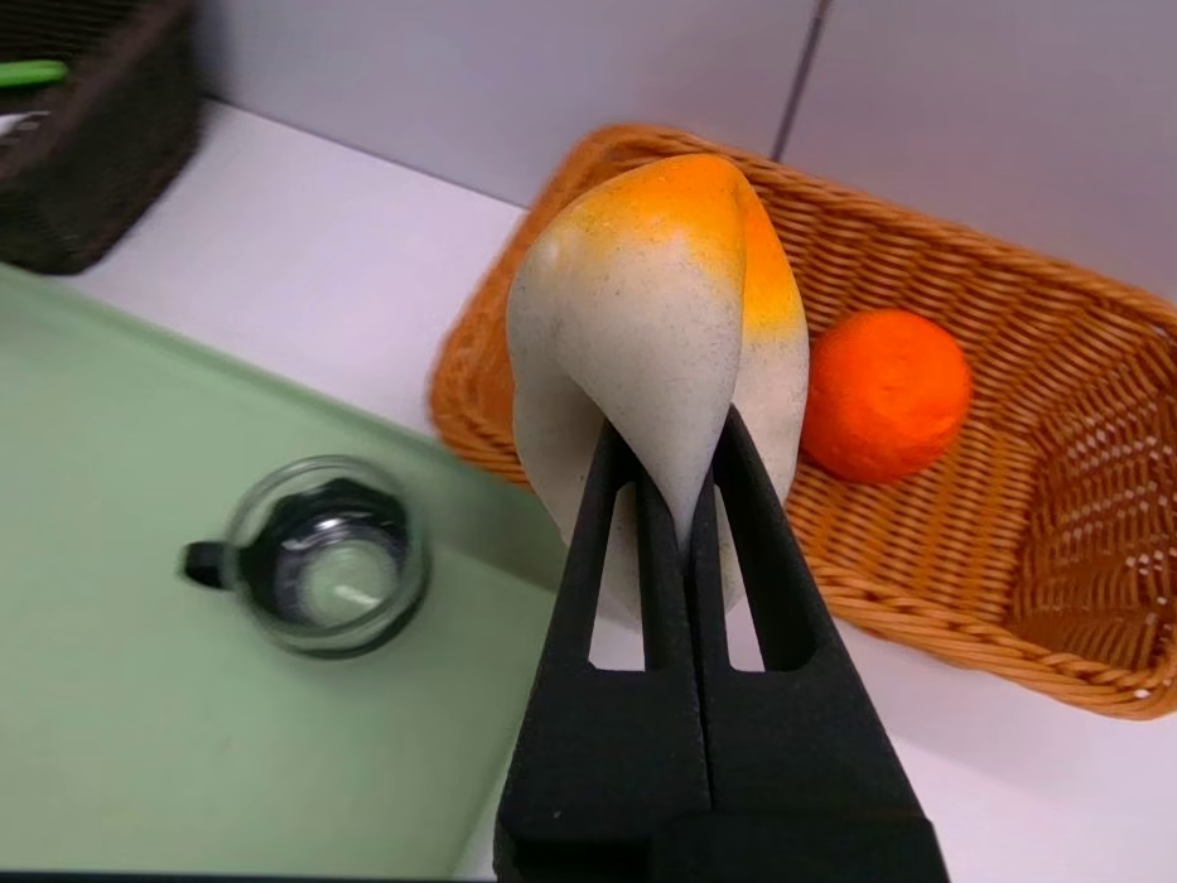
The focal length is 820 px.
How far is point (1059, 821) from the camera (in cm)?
33.3
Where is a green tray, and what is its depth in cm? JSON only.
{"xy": [30, 698], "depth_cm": 33.1}
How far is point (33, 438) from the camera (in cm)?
38.8
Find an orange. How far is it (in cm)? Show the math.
Location: (882, 395)
Edge pixels: (878, 483), (899, 309)
Size in the image = sqrt((899 - 878)^2 + (483 - 309)^2) = 175 px
Actual size ≈ 7.5 cm
Distance = focal length * actual size / size in the image = 820 * 7.5 / 175 = 35.1 cm
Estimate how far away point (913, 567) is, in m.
0.369
